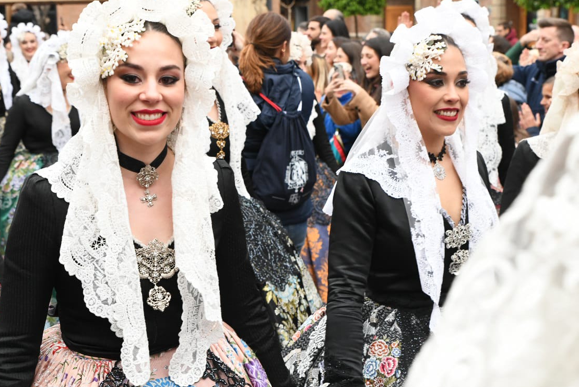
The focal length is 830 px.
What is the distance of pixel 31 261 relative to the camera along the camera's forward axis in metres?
2.39

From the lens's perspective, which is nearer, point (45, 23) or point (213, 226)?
point (213, 226)

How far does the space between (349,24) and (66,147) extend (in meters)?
37.6

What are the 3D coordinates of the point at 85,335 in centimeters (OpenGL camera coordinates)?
(-62, -43, -250)

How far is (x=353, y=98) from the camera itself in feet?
19.4

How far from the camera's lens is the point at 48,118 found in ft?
21.7

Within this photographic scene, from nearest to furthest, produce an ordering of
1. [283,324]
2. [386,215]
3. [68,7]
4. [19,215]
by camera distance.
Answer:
[19,215]
[386,215]
[283,324]
[68,7]

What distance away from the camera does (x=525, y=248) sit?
96 cm

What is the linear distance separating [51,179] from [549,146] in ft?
7.37

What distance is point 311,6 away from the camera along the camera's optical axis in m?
43.9

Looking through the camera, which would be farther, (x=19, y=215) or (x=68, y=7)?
(x=68, y=7)

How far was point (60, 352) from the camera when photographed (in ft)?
8.34

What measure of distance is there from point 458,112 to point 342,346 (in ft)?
3.20

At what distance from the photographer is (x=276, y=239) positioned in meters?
4.83

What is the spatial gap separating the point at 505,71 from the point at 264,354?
205 inches

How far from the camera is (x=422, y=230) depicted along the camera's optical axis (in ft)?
9.48

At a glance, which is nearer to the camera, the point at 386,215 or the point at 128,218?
the point at 128,218

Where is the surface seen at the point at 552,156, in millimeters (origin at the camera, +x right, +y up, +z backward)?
(309, 44, -987)

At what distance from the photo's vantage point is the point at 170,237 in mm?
2558

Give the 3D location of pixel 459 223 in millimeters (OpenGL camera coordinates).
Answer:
(616, -106, -3034)

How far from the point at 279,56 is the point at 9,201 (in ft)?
8.72

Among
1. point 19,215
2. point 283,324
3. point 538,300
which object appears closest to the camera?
point 538,300

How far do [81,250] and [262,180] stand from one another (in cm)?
301
